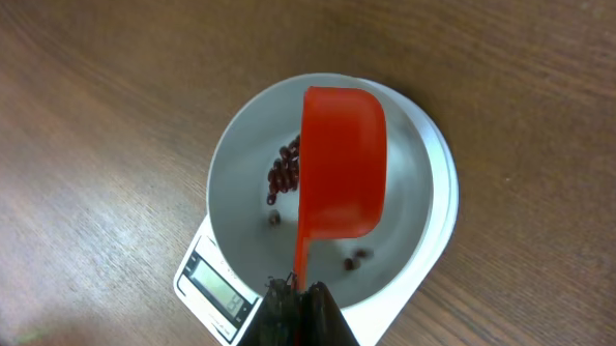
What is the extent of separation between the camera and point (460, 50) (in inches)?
9.18

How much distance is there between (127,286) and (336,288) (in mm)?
234

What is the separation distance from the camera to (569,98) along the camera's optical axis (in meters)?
0.21

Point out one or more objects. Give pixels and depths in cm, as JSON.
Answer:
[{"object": "bowl", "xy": [240, 135], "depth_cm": 19.6}, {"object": "red scoop", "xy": [341, 165], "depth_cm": 9.9}]

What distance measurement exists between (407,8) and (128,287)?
342 mm

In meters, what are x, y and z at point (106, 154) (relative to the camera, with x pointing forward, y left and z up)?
(0.350, 0.213, 0.019)

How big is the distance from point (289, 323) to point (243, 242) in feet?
0.42

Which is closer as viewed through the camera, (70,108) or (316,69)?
(316,69)

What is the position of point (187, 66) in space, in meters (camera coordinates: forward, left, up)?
(0.323, 0.116, 0.103)

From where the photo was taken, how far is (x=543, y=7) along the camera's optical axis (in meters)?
0.22

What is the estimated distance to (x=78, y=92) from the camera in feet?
1.25

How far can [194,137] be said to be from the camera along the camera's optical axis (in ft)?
1.01

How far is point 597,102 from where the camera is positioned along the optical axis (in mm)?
200

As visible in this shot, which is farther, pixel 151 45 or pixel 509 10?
pixel 151 45

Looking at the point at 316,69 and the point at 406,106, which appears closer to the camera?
the point at 406,106

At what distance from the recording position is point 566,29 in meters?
0.21

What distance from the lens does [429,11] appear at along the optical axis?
245mm

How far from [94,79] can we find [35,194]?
152mm
